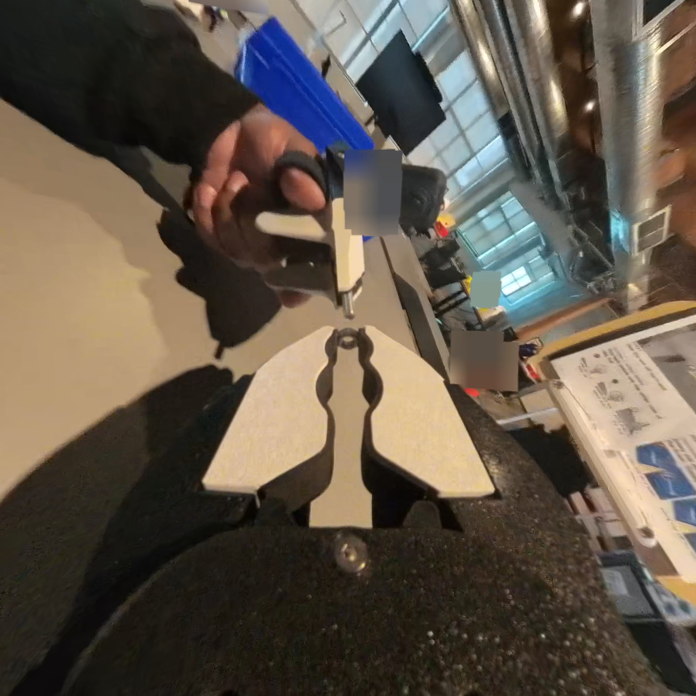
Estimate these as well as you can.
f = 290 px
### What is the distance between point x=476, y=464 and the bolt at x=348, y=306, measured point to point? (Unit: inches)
3.7in

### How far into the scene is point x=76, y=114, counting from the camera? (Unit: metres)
0.187m

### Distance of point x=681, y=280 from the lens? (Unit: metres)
4.092m

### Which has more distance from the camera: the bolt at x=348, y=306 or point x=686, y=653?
point x=686, y=653

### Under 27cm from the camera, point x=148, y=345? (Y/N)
Y

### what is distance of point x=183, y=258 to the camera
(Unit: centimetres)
23.0cm

